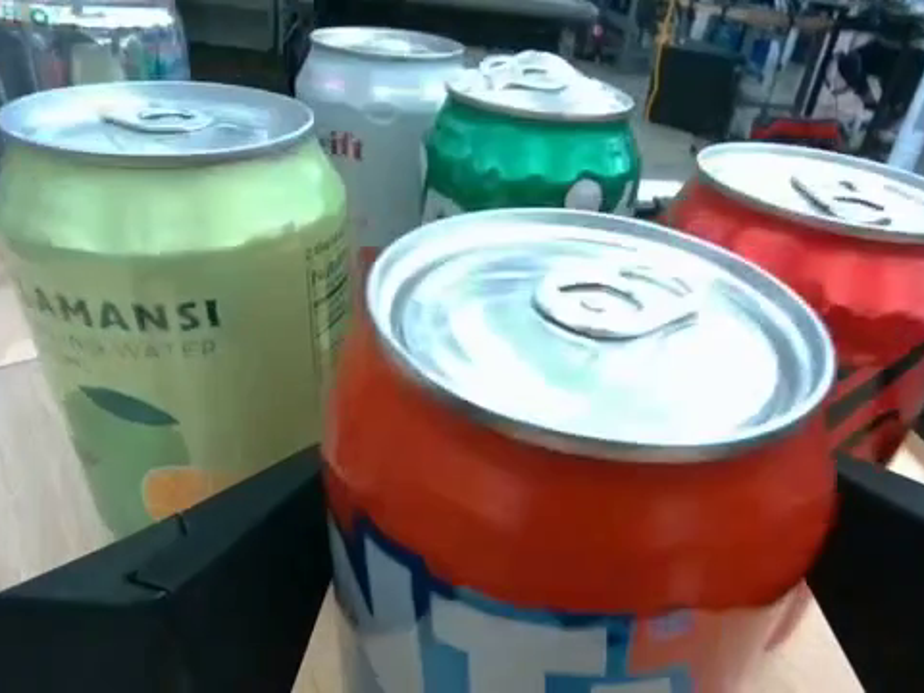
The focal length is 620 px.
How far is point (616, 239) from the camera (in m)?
0.094
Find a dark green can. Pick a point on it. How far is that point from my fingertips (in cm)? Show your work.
Where the fingertips would meet: at (569, 456), depth: about 10.9 cm
Dark green can: at (530, 145), depth: about 16.1 cm
Ahead = object depth - fingertip depth = 16.1 - 10.9 = 5.2 cm
Right of the fingertips: about -0.5 cm
Down from the fingertips: about -7.2 cm
Total distance = sqrt(ahead^2 + right^2 + down^2) = sqrt(5.2^2 + (-0.5)^2 + (-7.2)^2) = 8.9 cm
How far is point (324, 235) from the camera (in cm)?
12.6
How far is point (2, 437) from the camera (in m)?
0.211
